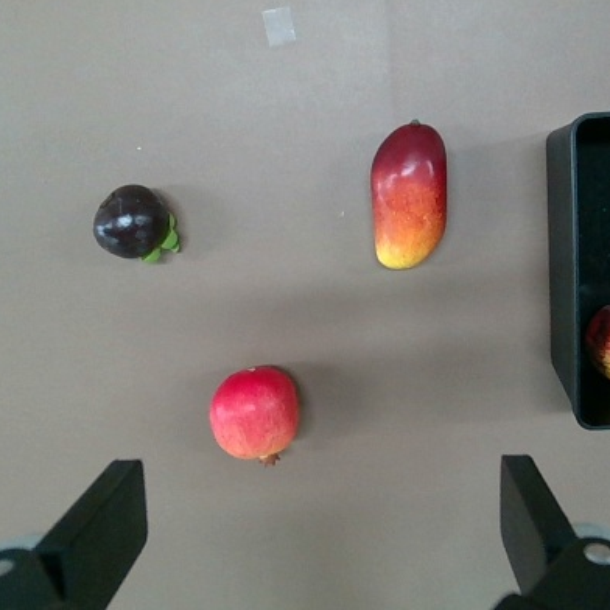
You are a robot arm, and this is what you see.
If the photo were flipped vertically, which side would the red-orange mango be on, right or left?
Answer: Right
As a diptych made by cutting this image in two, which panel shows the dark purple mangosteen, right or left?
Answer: Left
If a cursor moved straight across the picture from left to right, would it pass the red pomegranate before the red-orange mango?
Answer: Yes
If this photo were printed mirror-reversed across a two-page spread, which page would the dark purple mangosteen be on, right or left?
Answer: Right
